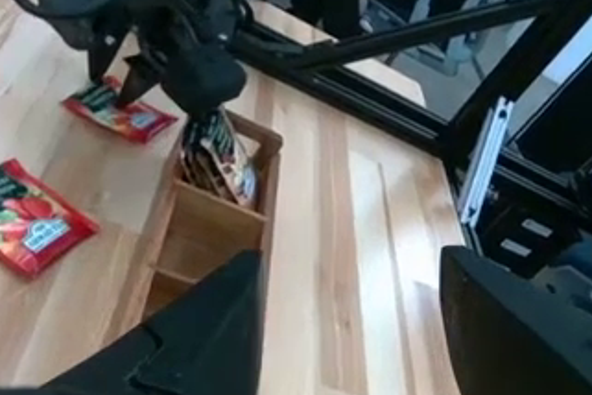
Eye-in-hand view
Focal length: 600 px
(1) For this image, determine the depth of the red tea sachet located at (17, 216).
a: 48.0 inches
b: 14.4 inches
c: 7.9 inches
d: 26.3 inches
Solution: b: 14.4 inches
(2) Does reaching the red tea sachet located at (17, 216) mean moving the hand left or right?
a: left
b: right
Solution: a: left
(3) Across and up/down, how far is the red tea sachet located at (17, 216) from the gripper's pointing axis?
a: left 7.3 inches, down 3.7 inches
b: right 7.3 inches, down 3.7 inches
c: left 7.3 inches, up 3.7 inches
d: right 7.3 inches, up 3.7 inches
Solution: a: left 7.3 inches, down 3.7 inches
